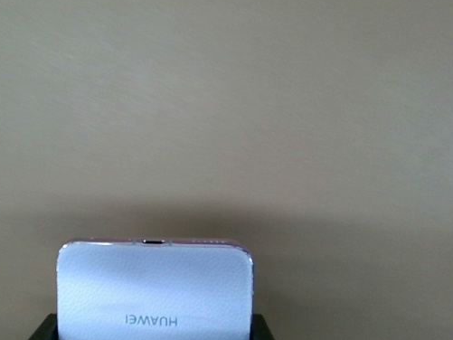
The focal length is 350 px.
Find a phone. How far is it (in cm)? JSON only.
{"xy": [155, 312], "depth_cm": 12.8}
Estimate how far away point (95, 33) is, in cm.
20.1
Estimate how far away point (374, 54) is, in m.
0.21
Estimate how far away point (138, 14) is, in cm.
20.0
